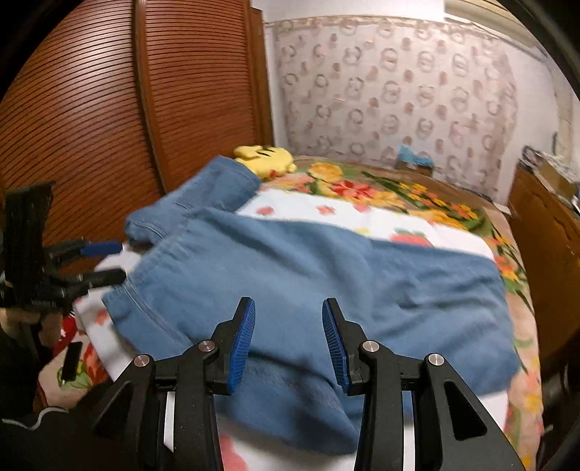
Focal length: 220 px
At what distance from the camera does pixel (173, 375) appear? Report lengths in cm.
6.5 centimetres from the camera.
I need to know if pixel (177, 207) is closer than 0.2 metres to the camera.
Nope
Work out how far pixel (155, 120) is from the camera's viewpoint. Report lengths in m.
Around 0.700 metres.
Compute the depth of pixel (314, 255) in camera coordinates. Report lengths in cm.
It's about 28.6 centimetres away.
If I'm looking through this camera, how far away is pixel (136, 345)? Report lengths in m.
Maybe 0.198 metres.
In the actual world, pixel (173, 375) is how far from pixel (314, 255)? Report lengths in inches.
Estimated: 9.3 inches.
